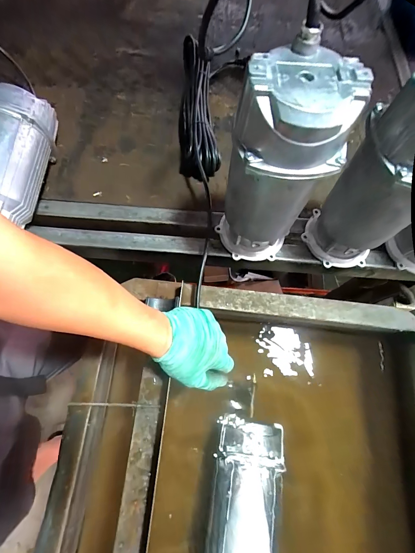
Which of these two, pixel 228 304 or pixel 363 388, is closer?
pixel 228 304

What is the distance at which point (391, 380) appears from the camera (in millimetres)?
606

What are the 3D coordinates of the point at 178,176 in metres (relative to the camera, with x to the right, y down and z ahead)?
(-0.063, -0.218, 0.589)

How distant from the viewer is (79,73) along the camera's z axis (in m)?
0.66

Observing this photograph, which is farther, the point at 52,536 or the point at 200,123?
the point at 200,123

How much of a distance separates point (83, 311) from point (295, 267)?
16.23 inches

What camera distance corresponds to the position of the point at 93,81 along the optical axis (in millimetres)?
643

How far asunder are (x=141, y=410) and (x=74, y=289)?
0.26 m

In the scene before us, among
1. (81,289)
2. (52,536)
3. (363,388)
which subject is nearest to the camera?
(81,289)

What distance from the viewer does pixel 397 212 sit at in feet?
1.16

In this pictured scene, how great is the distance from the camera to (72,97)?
0.67 meters

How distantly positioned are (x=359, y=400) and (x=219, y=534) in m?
0.41

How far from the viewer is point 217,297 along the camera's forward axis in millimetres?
491

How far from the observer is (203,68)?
0.60m

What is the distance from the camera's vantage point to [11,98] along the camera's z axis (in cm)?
47.5

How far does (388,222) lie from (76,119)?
2.095 feet

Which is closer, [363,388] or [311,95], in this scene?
[311,95]

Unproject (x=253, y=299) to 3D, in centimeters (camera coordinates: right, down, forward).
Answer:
(8.4, 4.1, 49.2)

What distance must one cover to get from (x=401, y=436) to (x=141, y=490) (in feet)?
1.76

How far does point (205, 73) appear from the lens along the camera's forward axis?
0.61 meters

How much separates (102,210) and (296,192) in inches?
15.37

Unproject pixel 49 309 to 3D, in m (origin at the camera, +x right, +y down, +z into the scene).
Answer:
(-0.143, 0.030, 0.246)

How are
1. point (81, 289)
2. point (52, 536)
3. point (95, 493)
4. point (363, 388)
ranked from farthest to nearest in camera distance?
point (363, 388) → point (95, 493) → point (52, 536) → point (81, 289)
